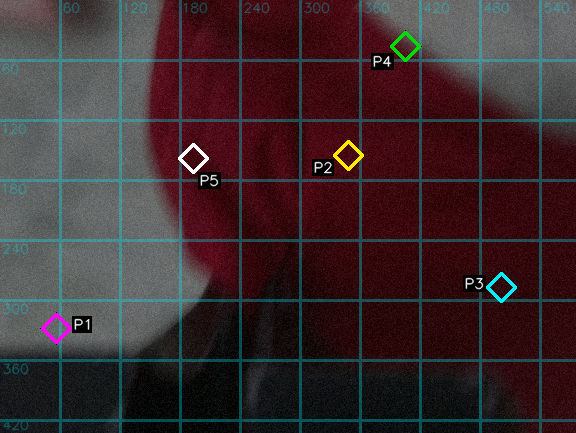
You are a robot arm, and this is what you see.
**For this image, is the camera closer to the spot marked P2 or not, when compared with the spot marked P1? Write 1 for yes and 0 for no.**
1

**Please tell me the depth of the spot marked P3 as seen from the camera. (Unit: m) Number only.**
0.142

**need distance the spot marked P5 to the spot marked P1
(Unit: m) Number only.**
0.134

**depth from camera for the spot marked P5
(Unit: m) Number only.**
0.120

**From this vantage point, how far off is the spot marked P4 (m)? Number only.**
0.138

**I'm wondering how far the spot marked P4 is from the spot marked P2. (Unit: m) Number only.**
0.041

